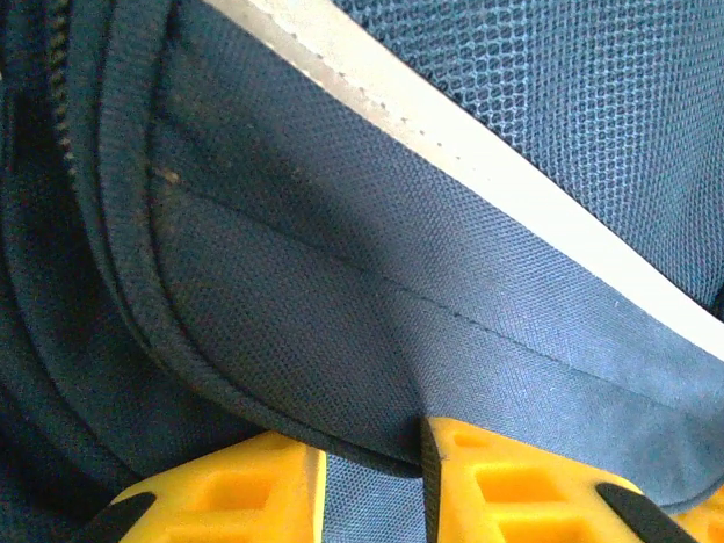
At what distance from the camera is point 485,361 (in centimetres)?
9.0

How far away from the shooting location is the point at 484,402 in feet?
0.30

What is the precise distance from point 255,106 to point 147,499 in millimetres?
56

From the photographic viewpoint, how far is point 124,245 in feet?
0.20

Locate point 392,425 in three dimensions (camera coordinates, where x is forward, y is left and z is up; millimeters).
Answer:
(82, -6, -28)

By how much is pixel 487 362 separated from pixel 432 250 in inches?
1.14

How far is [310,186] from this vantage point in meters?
0.07

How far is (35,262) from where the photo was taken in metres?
0.06

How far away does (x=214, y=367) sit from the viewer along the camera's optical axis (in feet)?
0.23

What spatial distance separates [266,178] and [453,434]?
54mm

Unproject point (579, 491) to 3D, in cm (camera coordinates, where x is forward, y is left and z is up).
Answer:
(6.1, -3.0, -3.0)

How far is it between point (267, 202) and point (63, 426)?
0.05 meters

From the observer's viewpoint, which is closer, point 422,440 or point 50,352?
point 50,352

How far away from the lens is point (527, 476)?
2.74 inches

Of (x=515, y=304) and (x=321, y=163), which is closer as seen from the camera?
(x=321, y=163)

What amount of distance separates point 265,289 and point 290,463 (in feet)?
0.09

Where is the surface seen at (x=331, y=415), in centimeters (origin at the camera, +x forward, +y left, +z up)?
(7.7, 0.5, -2.5)

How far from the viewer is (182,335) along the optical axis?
67 millimetres

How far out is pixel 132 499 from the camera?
62mm

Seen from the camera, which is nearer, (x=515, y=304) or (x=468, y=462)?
(x=468, y=462)

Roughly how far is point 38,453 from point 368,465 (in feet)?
0.17
